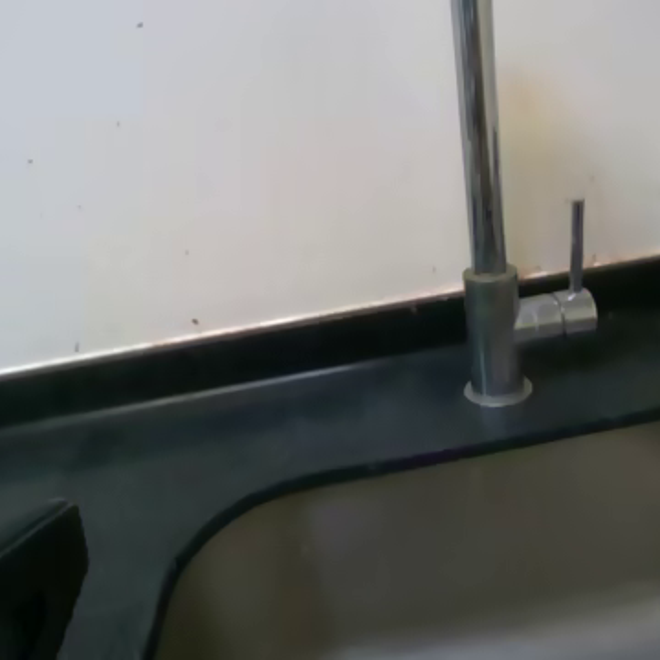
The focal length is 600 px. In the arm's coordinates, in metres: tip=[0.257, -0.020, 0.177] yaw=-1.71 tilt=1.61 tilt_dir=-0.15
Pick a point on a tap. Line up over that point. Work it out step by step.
Tap: at (479, 219)
Going straight down, the gripper lands: below the picture
Gap right in the picture ≈ 0.058 m
Gap up in the picture ≈ 0.330 m
Picture right, in the arm's axes = (cos(yaw), sin(yaw)) = (cos(-1.71), sin(-1.71)) = (-0.139, -0.990)
Picture up, in the arm's axes = (-sin(yaw), cos(yaw)) = (0.990, -0.139)
Move = gap right × picture right + gap up × picture up = 0.058 × (-0.139, -0.990) + 0.330 × (0.990, -0.139) = (0.319, -0.103) m
Target = tip + move = (0.257, -0.020) + (0.319, -0.103) = (0.576, -0.123) m
Length of the move = √(0.319² + (-0.103)²) = 0.335 m
Already lined up (within 0.02 m)? 0.335 ≥ 0.02, so no
